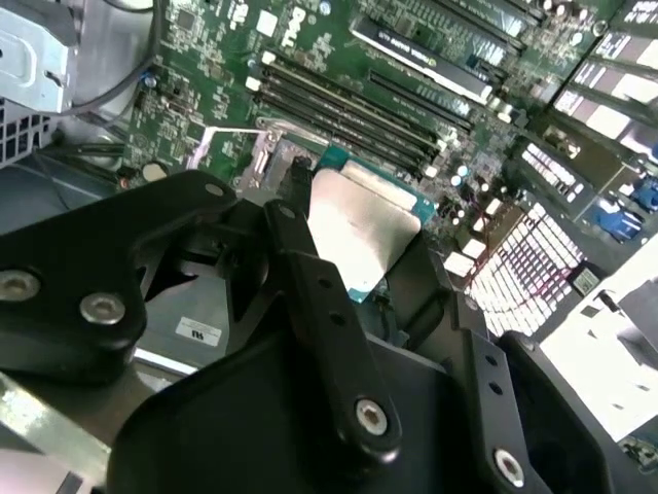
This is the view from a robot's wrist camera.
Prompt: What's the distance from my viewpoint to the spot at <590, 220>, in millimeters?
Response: 229

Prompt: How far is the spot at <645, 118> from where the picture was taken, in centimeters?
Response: 21.5

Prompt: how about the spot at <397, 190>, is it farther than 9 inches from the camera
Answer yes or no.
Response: No.

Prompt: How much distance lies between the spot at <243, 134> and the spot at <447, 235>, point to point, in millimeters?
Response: 195

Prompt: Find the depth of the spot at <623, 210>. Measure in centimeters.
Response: 22.0

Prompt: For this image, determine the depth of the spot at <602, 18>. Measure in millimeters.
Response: 272

